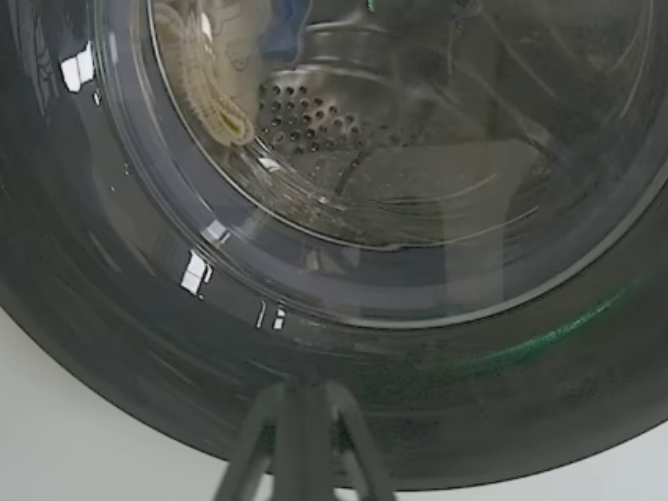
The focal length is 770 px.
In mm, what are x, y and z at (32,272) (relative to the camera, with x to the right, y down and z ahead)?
(-155, 12, 390)

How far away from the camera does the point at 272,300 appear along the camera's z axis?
16.95 inches

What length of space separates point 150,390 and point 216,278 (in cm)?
7.1

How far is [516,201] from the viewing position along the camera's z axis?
0.418 meters

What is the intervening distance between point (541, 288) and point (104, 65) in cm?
25.1

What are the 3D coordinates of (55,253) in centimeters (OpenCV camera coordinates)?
(-14.1, 0.2, 38.6)

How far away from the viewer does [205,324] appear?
1.361ft

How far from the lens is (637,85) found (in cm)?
37.5

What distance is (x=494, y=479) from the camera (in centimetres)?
41.3

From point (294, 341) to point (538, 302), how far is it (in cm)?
13.1

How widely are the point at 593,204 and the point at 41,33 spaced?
0.282m

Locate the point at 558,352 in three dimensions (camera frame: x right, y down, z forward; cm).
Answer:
(11.5, 5.3, 39.8)

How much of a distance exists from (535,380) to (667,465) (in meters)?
0.120

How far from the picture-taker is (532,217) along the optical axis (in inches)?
16.31

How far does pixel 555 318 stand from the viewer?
399 millimetres

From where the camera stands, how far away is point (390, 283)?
1.428 feet

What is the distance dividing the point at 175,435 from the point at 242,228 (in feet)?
0.403

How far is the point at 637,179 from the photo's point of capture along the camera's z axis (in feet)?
1.260
